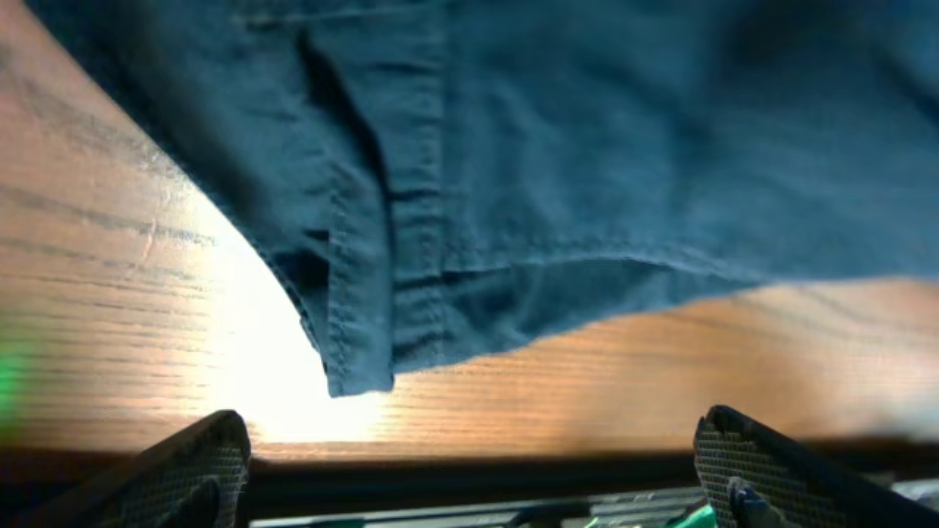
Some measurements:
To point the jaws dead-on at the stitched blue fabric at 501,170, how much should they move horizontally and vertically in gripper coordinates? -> right by 0.7 centimeters, then up by 4.5 centimeters
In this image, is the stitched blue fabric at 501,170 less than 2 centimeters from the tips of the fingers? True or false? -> false
